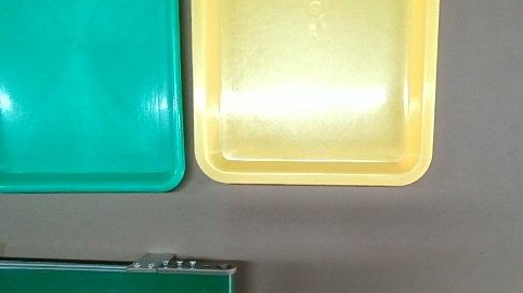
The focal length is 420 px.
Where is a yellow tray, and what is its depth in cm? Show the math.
Pixel: (316, 30)
Edge pixels: (193, 62), (435, 62)
Span in the image = 435 - 193 = 242 px
True span ≈ 26.6 cm
Distance = focal length × true span / span in the image = 420 × 26.6 / 242 = 46.2 cm
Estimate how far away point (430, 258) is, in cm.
50.7
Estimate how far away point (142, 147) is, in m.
0.490
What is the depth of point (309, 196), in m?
0.498
